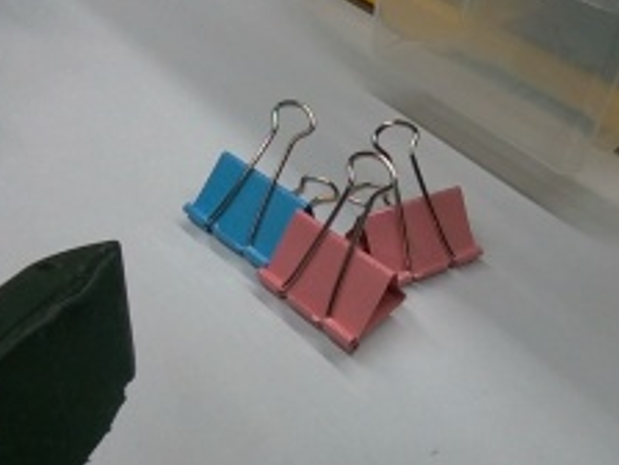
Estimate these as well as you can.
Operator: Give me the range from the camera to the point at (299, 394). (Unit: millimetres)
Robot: Roughly 173 mm from the viewpoint.
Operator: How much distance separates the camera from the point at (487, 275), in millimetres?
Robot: Estimated at 211 mm.
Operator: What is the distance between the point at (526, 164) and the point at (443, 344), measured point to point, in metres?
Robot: approx 0.115 m
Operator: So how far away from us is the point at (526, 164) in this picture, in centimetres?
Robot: Approximately 26.4 cm.
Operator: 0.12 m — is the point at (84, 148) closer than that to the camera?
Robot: No.
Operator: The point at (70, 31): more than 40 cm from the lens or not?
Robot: No.
